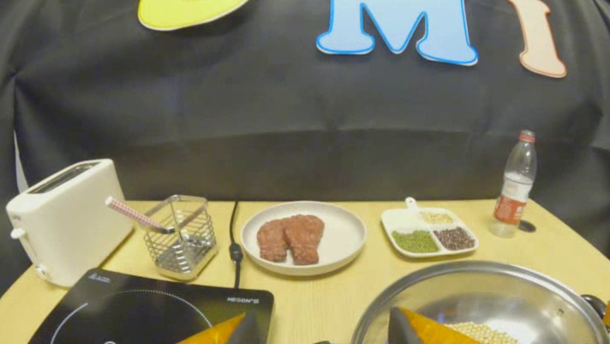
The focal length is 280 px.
[request] Range to the spot at pixel 390,220 (centimeters)? Tell me briefly.
[reply] The depth is 51.1 cm.
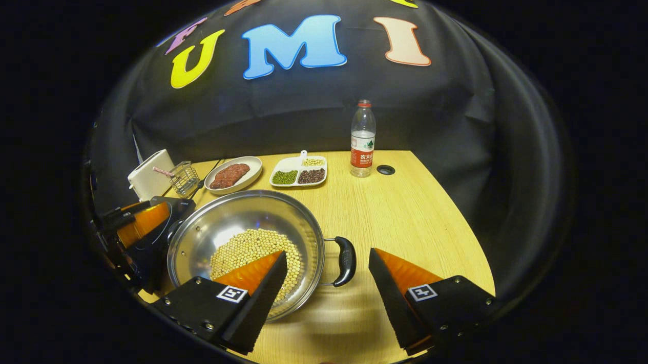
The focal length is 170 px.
[request] Range to the spot at pixel 241,294 (centimeters)? Tell me briefly.
[reply] The depth is 6.2 cm.
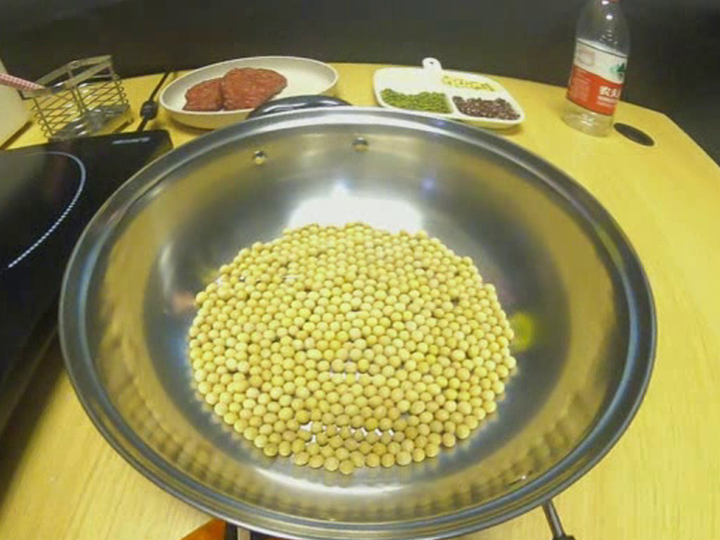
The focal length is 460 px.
[request] Range to the spot at pixel 458,74 (centimeters)? Tell me briefly.
[reply] The depth is 56.1 cm.
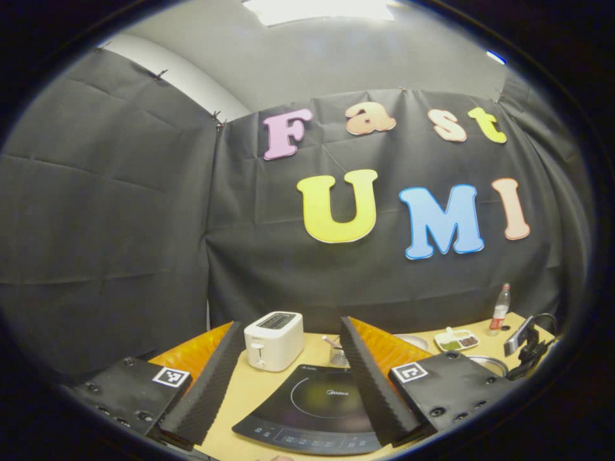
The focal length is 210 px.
[request] Range to the spot at pixel 441,251 (centimeters)? Tell me briefly.
[reply] The depth is 72.2 cm.
